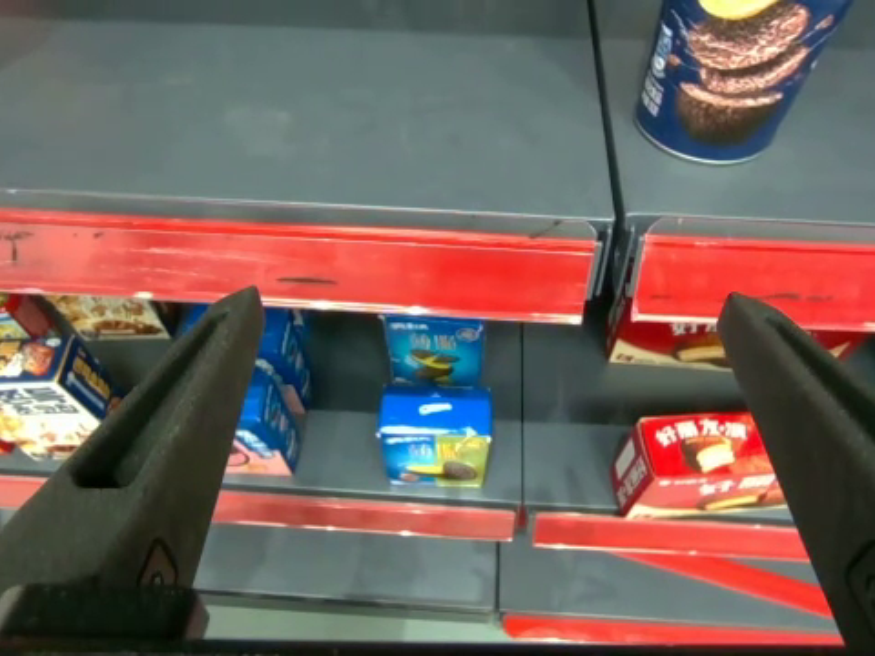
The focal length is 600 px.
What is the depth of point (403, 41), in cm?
34.2
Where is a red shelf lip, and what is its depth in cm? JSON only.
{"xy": [866, 288], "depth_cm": 28.0}
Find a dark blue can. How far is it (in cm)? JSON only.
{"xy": [737, 46], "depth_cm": 26.0}
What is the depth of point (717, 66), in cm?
26.9
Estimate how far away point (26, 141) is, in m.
0.287
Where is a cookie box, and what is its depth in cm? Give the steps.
Location: (432, 420)
Endpoints: (378, 435), (491, 438)
Size in pixels = sqrt((491 - 378)^2 + (438 - 435)^2) = 113 px
Real size: about 9.7 cm
Depth = focal length * real size / size in pixels = 600 * 9.7 / 113 = 51.5 cm
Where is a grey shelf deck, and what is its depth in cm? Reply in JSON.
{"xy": [396, 112], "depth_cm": 30.8}
